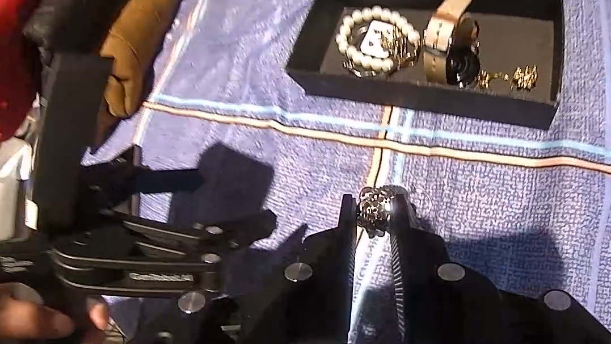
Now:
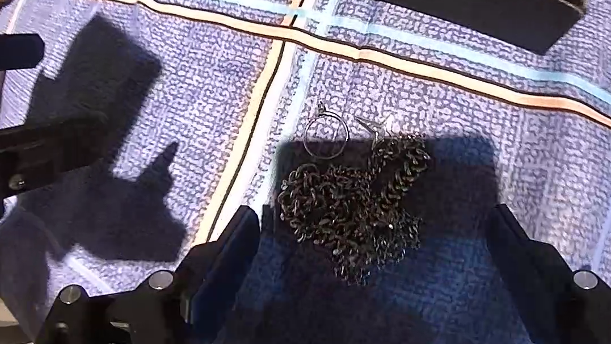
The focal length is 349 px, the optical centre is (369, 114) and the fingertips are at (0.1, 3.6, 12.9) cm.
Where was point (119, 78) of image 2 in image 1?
[265, 179]
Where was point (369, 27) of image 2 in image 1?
[434, 133]
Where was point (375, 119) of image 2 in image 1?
[444, 189]
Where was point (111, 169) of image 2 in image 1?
[264, 241]
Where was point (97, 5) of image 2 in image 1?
[231, 128]
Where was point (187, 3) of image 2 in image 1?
[308, 126]
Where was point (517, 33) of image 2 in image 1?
[528, 121]
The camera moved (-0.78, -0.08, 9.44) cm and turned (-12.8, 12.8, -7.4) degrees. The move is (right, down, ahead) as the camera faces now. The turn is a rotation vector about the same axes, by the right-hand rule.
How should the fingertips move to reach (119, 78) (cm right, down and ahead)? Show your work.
Same point in image 1: (265, 179)
Lens distortion: too large to triangulate
Depth ~ 15.7 cm
Right of the camera ~ -13.9 cm
Down from the camera ~ -2.0 cm
Offset = (right, down, depth) - fingertips = (-13.9, -2.0, 15.7) - (0.1, 3.6, 12.9) = (-14.0, -5.6, 2.8) cm
Between the fingers? no
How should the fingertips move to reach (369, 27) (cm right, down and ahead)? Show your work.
Same point in image 1: (434, 133)
Lens distortion: small
With the camera's turn undone = (434, 133) rotated by (12.8, -12.8, 7.4) degrees = (358, 58)
Disparity in y = 58 - 27 = 31 px
Pixels from centre = 58 - 114 = -56 px
Depth = (focal length * move down - pixels from centre * move ahead) / disparity = (349 * (-0.08) - (-56) * 9.44) / 31 = (-27.92 - (-528.64)) / 31 = 500.72 / 31 = 16.2 cm
Right of the camera = (x - centre x) * depth / focal length = (369 - 369) * 16.2 / 349 = 0.0 cm
Down from the camera = (y - centre y) * depth / focal length = (27 - 114) * 16.2 / 349 = -4.0 cm
Offset = (right, down, depth) - fingertips = (0.0, -4.0, 16.2) - (0.1, 3.6, 12.9) = (-0.1, -7.6, 3.3) cm
Between the fingers? no
